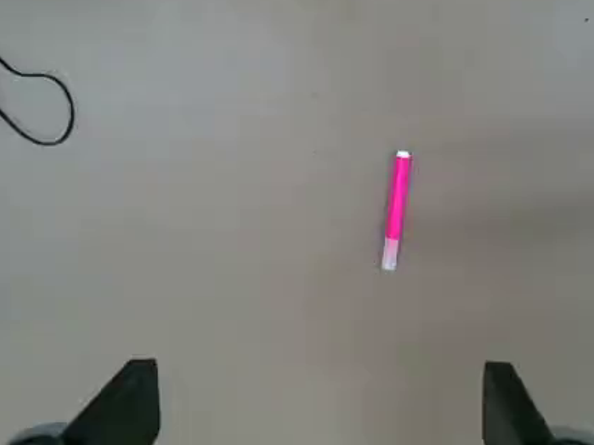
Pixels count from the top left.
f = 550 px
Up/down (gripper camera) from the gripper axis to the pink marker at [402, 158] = up
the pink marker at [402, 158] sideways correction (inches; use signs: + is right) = 2.1
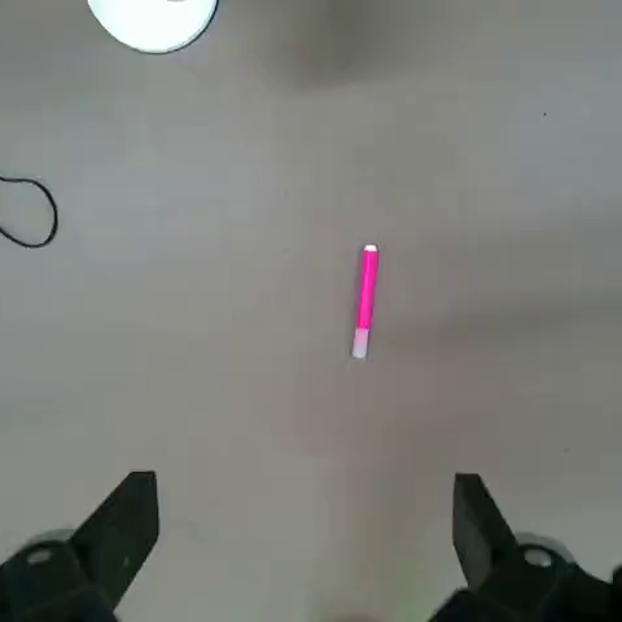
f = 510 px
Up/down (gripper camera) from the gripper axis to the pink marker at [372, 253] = up
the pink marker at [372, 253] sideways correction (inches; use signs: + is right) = 1.7
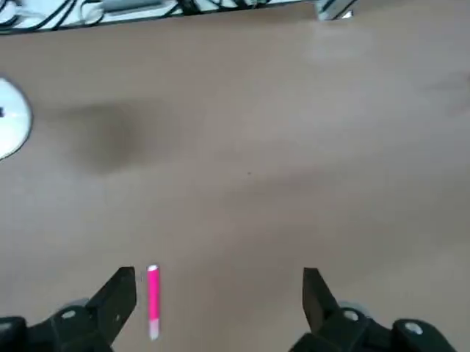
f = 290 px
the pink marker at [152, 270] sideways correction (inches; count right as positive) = -5.7
